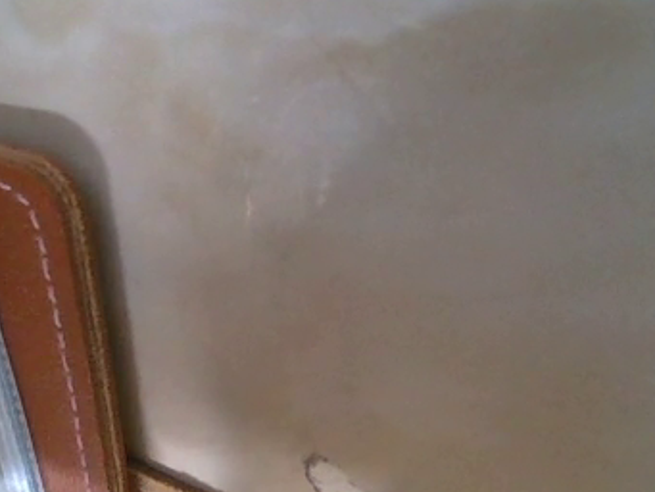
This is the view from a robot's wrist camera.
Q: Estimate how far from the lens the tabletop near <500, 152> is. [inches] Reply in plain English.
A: Around 2.2 inches.
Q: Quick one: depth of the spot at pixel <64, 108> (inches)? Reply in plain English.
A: Roughly 2.7 inches from the viewpoint.
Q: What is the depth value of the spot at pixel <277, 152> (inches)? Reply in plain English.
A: Around 2.4 inches.
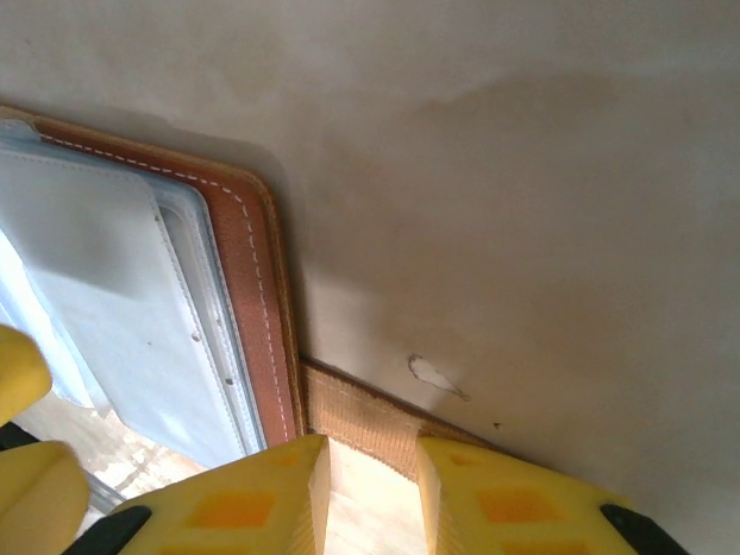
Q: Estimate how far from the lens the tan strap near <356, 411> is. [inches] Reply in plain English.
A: Around 3.8 inches.
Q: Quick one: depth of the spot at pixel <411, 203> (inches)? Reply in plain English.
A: Roughly 2.5 inches from the viewpoint.
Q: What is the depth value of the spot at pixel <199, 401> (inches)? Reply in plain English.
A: Around 4.4 inches.
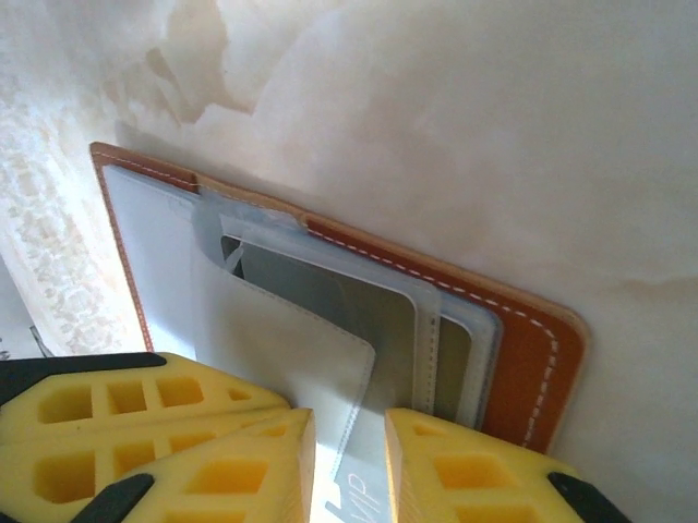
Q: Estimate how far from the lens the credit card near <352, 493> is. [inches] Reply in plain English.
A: Around 4.6 inches.
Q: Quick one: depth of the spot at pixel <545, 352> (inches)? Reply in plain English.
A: Roughly 2.6 inches from the viewpoint.
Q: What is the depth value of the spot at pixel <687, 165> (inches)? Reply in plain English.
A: Around 1.9 inches.
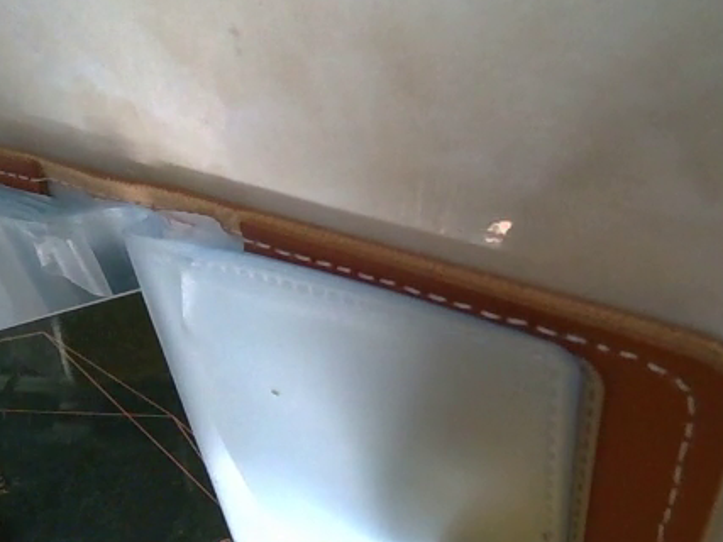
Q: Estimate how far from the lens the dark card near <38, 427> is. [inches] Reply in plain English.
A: Around 4.0 inches.
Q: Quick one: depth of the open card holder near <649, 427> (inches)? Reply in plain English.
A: Roughly 2.4 inches from the viewpoint.
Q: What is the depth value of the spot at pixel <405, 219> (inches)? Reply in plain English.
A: Around 2.8 inches.
